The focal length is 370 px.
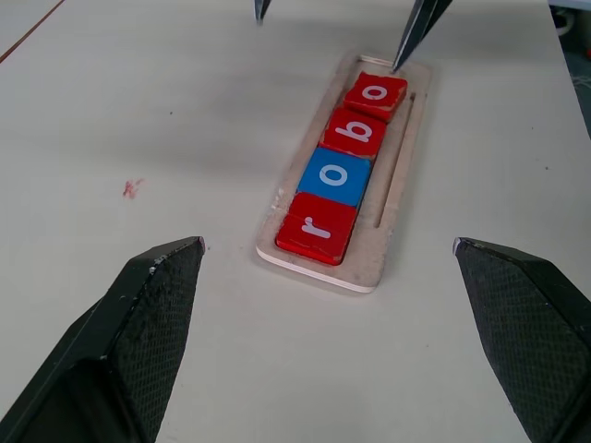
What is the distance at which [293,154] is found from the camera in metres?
0.199

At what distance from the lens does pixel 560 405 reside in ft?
0.207

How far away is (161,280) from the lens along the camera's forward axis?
73 millimetres

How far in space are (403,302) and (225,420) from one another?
0.086 m

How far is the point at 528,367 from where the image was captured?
7.1 cm

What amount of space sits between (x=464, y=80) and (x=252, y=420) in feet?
0.779

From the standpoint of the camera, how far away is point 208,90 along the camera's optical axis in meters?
0.222

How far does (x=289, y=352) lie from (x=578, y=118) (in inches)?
9.09

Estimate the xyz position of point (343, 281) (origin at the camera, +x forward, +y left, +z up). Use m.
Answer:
(0.160, -0.020, -0.026)

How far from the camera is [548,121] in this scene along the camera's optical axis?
8.85 inches

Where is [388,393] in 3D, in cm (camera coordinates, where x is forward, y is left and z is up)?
(14.0, -3.6, -6.6)

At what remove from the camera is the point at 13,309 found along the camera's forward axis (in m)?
0.148

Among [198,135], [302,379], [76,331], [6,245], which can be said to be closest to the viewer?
[76,331]

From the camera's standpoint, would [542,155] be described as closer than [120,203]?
No

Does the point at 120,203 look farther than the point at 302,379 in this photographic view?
Yes

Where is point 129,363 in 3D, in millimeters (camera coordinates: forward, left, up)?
(61, 28, -24)

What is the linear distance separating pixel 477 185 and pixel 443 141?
0.113 feet

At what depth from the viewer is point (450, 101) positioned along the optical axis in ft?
0.757

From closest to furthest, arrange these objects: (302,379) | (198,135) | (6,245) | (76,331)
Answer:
(76,331)
(302,379)
(6,245)
(198,135)

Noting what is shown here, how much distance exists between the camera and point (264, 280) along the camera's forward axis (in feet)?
0.531

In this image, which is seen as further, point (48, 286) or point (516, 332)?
point (48, 286)

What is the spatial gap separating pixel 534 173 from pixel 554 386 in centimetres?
17.2

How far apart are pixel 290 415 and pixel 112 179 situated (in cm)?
14.1
